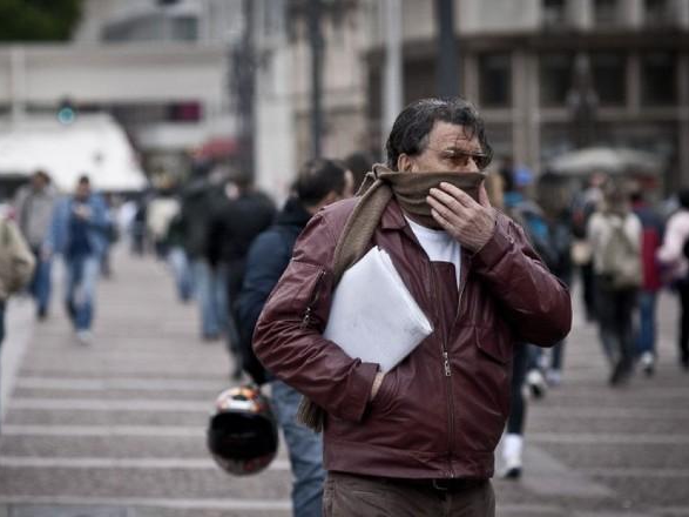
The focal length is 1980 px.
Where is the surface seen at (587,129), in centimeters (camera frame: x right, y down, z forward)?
(768, -406, 6269)

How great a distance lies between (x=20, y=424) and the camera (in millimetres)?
14386

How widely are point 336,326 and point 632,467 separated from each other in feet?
24.2

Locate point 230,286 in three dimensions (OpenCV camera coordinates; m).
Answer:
(-1.02, 0.25, 17.74)

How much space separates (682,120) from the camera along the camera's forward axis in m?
65.8

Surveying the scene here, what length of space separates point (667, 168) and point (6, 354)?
156ft

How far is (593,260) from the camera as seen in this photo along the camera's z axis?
18443mm

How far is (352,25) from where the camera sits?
72.6 meters

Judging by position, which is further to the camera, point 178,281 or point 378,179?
point 178,281

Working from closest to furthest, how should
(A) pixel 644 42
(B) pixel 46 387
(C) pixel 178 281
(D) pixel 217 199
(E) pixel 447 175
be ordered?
(E) pixel 447 175, (B) pixel 46 387, (D) pixel 217 199, (C) pixel 178 281, (A) pixel 644 42

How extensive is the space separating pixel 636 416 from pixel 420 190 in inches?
408

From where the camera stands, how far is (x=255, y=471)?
8.59m

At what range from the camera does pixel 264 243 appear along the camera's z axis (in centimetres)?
857

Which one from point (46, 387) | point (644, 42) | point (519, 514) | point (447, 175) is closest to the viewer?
point (447, 175)

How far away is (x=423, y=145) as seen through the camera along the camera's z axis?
5495mm

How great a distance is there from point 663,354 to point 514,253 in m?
16.5

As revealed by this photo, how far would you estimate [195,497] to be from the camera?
10918mm

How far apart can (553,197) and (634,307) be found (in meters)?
1.37

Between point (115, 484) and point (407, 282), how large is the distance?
20.3 feet

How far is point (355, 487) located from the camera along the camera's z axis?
18.2ft

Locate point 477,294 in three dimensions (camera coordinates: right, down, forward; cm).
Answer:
(37, 10, 554)

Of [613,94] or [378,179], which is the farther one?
[613,94]

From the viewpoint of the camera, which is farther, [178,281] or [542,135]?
[542,135]
